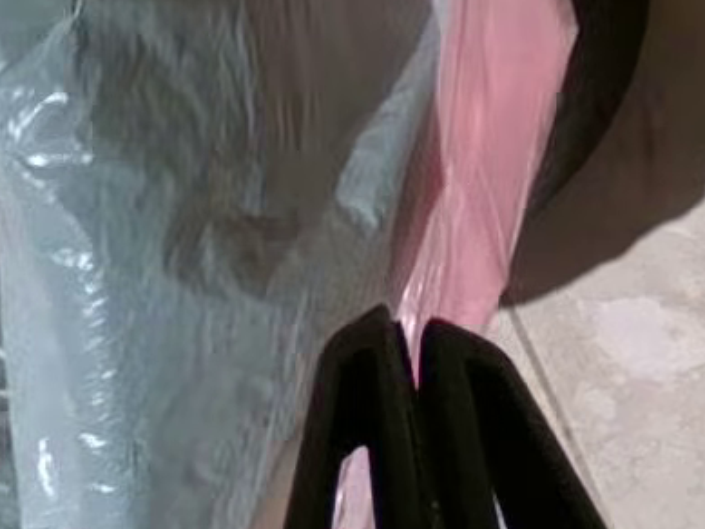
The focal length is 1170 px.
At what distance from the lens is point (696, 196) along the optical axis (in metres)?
0.388

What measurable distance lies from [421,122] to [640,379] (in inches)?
10.59

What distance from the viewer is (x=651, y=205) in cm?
39.8

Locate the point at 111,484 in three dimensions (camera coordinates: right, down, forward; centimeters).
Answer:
(-3.1, 2.8, 14.8)

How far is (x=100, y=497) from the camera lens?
0.149 m

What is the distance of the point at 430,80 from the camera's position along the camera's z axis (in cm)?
18.3

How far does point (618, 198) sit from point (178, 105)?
286 millimetres

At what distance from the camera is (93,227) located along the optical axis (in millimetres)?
133

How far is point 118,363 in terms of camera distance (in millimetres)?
141

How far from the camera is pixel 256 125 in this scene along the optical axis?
15.0 cm

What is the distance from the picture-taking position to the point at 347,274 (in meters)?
0.164

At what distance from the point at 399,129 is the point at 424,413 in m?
0.067

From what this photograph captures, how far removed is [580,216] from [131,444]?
0.952 feet

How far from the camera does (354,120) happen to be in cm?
17.1

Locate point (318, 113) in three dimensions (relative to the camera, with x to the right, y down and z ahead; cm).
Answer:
(-0.5, -2.0, 16.2)

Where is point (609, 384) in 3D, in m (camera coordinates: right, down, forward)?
(0.094, 0.045, 0.432)

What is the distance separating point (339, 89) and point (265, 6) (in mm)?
19

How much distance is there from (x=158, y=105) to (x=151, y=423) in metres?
0.039
